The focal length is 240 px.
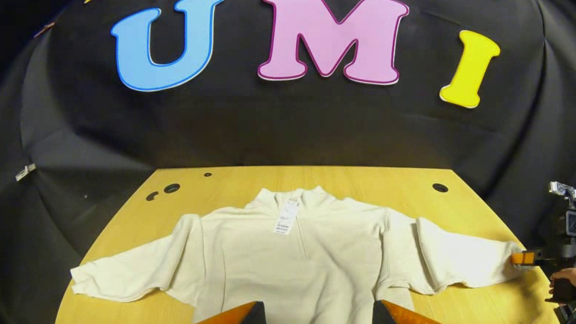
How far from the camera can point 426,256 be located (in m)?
0.364

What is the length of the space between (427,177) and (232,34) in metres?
0.773

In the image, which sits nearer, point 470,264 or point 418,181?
point 470,264

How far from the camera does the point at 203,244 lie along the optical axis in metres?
0.447

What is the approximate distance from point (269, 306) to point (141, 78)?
700 mm

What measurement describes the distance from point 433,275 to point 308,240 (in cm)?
26.9

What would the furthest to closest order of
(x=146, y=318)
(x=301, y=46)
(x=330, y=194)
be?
1. (x=330, y=194)
2. (x=301, y=46)
3. (x=146, y=318)

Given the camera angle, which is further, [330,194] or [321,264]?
[330,194]

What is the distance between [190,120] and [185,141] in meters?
0.093

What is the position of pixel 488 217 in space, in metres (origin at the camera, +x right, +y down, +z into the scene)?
(0.611, 0.164, 0.506)

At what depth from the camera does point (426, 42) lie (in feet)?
1.513

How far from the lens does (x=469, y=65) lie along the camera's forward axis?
468 millimetres

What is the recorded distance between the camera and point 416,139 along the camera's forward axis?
2.171 feet

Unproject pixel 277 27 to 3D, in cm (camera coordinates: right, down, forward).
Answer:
(-3.8, -37.0, 47.8)

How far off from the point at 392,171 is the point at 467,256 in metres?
0.437

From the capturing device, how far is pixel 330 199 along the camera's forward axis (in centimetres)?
59.7

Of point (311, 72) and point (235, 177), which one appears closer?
point (311, 72)

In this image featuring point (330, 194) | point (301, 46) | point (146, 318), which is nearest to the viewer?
point (146, 318)

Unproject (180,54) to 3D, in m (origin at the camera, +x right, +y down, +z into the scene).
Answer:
(-0.284, -0.327, 0.507)

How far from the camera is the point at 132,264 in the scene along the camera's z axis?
39.1 centimetres

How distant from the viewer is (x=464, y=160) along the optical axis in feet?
2.252

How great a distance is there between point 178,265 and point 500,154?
3.440ft

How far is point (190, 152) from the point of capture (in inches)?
29.51
